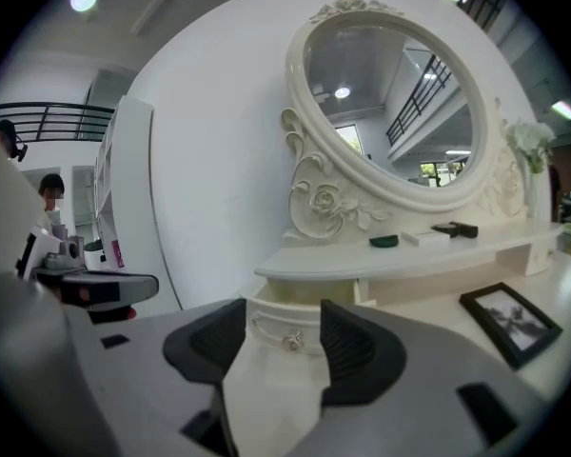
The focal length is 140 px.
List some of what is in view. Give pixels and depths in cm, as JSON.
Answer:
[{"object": "drawer knob", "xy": [292, 340], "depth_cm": 14.1}]

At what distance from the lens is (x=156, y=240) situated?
0.656 metres

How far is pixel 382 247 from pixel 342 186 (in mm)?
141

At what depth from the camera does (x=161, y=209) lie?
2.025 ft

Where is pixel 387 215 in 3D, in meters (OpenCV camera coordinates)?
(0.207, -0.025, 0.256)

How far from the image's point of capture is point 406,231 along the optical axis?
0.810 ft

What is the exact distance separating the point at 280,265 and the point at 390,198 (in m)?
0.243

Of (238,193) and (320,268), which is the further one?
(238,193)

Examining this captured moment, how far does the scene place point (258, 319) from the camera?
171mm

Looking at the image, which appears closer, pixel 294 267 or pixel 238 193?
pixel 294 267

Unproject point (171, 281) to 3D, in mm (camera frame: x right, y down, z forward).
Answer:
(-681, 321, 699)

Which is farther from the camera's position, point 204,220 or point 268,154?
point 204,220

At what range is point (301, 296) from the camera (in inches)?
8.70

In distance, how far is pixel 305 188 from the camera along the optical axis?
30.2cm

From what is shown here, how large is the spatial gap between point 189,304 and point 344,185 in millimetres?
919

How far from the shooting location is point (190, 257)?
57.2cm

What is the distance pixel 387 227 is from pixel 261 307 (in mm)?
276

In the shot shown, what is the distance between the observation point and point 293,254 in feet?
0.948
